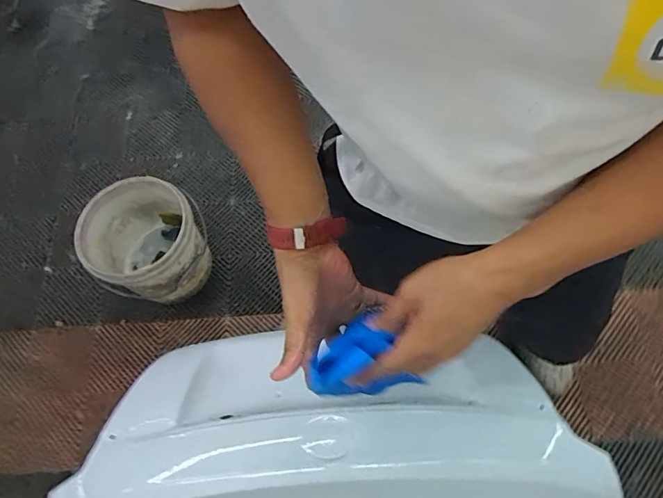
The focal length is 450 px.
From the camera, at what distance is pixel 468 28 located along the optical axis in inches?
8.92

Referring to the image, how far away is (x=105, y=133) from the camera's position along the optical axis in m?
1.694

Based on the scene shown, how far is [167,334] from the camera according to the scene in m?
1.387

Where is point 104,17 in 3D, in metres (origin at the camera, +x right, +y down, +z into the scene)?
(-0.972, -0.990, 1.941)

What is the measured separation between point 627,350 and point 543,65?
1341mm

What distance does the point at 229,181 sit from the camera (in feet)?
5.212

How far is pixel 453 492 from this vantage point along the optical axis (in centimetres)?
111.4

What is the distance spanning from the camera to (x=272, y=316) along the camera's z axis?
1.385 meters

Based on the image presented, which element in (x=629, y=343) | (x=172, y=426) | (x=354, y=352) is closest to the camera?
(x=354, y=352)

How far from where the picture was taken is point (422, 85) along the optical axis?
0.290m

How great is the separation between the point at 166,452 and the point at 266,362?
285 millimetres

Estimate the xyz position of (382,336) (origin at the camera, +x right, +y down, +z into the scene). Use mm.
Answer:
(48, 81, 423)

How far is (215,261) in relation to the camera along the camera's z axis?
4.833 feet

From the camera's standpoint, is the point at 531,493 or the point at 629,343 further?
the point at 629,343

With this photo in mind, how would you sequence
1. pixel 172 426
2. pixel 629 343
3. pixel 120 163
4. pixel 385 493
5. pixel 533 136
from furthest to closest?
pixel 120 163 > pixel 629 343 > pixel 385 493 > pixel 172 426 > pixel 533 136

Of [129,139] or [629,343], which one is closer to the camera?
[629,343]

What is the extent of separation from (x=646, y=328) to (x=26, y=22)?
2.494 m

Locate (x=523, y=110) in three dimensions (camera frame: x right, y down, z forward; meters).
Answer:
(0.123, -0.089, 0.290)

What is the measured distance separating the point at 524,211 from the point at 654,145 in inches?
4.13

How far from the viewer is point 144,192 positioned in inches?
52.33

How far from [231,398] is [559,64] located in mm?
912

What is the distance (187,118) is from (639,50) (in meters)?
1.699

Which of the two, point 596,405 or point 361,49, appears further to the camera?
point 596,405
